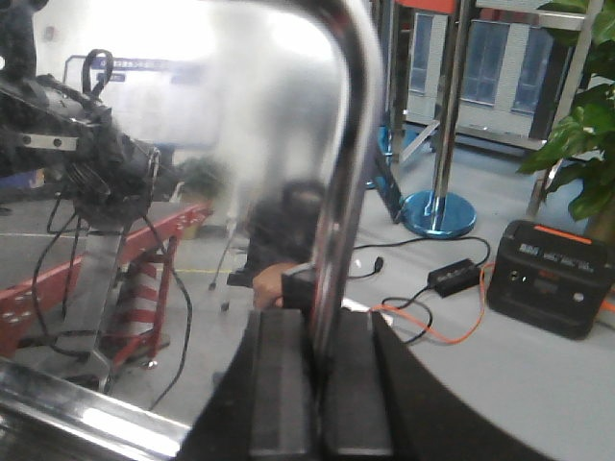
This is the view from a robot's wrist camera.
> How much farther away does the surface at <496, 300> sit than the surface at <233, 111>? Round it. Don't use digits.
one hundred twenty-four centimetres
> Which is nearer to the camera, would you say: the surface at <402, 243> or the surface at <368, 440>?
the surface at <368, 440>
> Work out which of the surface at <529, 272> and the surface at <437, 227> is closer to the camera.
the surface at <529, 272>
> How far is the surface at <478, 160> from where the picture was taken? Round it. Don't use digits.
two hundred thirty-two centimetres
> What is the true 3D distance from the surface at <368, 440> to the surface at <402, 243>? Round it. Don't use digits.
one hundred seventy-eight centimetres
> What is the Euclidean distance between the surface at <529, 272> and the surface at <478, 160>? Round it. Don't use digits.
ninety-nine centimetres
